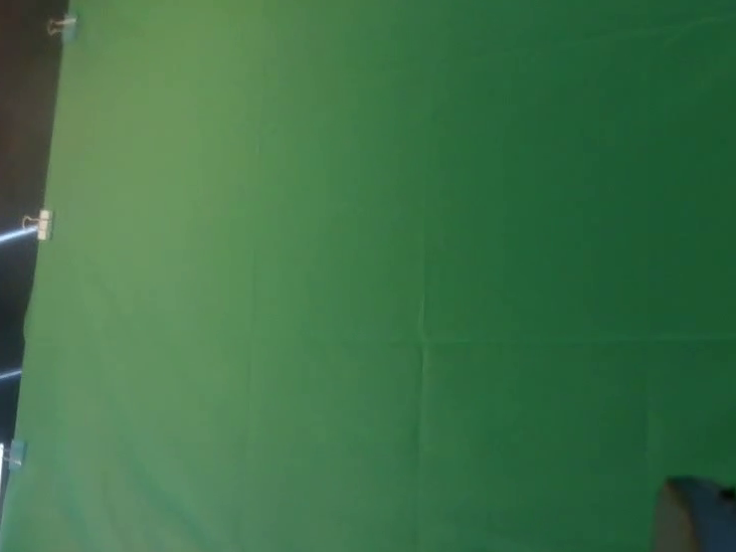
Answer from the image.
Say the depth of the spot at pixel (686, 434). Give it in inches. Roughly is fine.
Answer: roughly 26 inches
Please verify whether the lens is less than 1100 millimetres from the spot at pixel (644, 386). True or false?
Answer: true
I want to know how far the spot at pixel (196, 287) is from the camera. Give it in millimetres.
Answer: roughly 914 millimetres
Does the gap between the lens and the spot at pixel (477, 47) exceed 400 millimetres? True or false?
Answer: true
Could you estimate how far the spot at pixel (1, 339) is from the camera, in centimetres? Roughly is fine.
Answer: roughly 104 centimetres
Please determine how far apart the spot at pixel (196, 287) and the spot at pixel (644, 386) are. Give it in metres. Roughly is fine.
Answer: roughly 0.45 metres
